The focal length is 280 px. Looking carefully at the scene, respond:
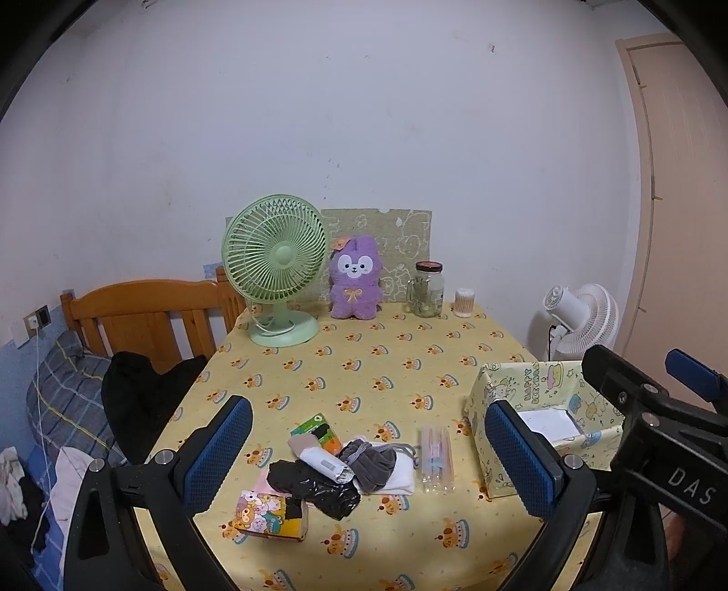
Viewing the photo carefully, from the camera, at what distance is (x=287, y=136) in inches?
24.69

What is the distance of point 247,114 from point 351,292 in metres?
0.602

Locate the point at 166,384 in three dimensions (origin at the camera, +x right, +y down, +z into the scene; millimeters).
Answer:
(-685, 228, 760)

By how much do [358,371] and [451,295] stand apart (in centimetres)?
47.0

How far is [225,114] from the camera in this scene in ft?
1.867

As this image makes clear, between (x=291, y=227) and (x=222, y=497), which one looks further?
(x=291, y=227)

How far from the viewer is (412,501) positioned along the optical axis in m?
0.267

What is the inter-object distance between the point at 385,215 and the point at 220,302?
1.797 ft

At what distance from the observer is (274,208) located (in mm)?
460

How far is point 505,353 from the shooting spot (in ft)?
1.848

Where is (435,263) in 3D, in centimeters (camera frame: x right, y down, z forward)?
(17.9, -14.4, 71.8)

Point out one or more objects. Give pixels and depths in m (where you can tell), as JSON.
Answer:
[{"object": "clear glass jar", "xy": [427, 288]}, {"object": "small cotton-swab tub", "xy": [464, 302], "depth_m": 0.732}, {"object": "mint-green plastic desk fan", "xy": [274, 268], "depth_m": 0.490}, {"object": "purple plush bunny", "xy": [355, 278], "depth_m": 0.704}]

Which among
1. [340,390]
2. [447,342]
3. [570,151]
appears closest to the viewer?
[340,390]

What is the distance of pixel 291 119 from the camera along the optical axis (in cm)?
60.8

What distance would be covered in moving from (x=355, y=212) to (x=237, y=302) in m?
0.429

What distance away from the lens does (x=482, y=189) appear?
2.396 ft

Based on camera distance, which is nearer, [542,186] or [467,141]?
[467,141]

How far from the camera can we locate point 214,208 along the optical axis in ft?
2.234
